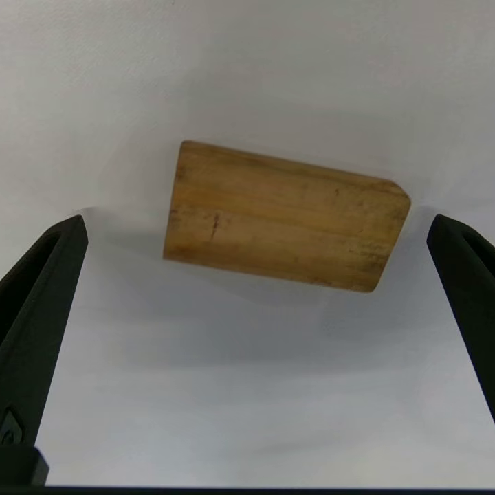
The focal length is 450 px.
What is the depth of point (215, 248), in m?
0.127
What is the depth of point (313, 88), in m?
0.128
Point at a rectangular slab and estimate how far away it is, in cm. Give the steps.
Position in the image: (287, 217)
Edges: (171, 198), (395, 243)
Apparent size = sqrt((395 - 171)^2 + (243 - 198)^2) = 228 px
Physical size: about 6.5 cm
Depth = focal length * physical size / apparent size = 450 * 6.5 / 228 = 12.8 cm
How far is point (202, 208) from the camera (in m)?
0.122
